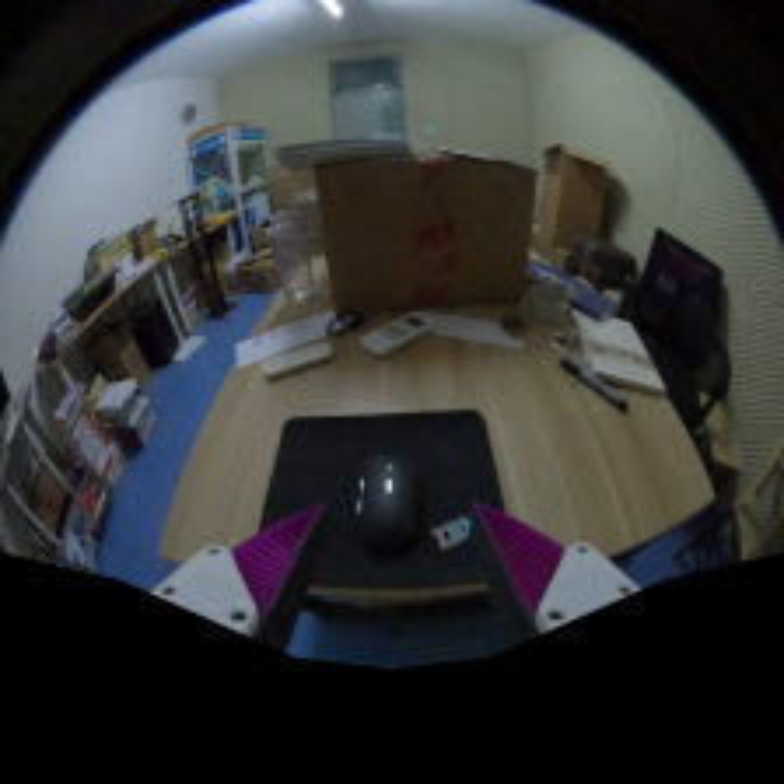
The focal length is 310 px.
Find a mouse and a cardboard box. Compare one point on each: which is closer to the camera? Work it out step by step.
Mouse: at (386, 505), depth ≈ 26.1 cm
Cardboard box: at (453, 229), depth ≈ 48.6 cm
Compare the depths: 26.1 < 48.6
Answer: mouse
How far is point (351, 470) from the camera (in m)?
0.332
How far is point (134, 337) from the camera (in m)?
1.527
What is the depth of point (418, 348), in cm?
50.7
